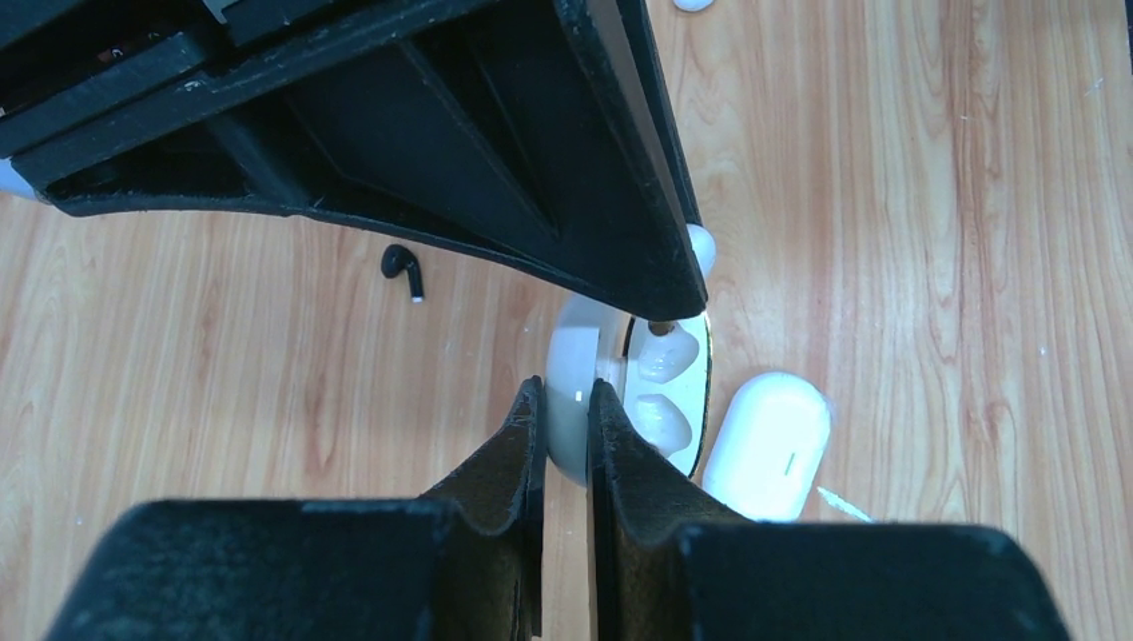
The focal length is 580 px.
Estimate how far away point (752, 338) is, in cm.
25.6
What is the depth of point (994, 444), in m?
0.229
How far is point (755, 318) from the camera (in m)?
0.257
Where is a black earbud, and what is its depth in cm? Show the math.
Pixel: (398, 261)
Opposite edges: (385, 253), (422, 285)
Span in the image = sqrt((422 - 385)^2 + (285 - 253)^2) = 49 px
Physical span: about 2.4 cm
Depth = focal length * physical span / span in the image = 580 * 2.4 / 49 = 28.4 cm
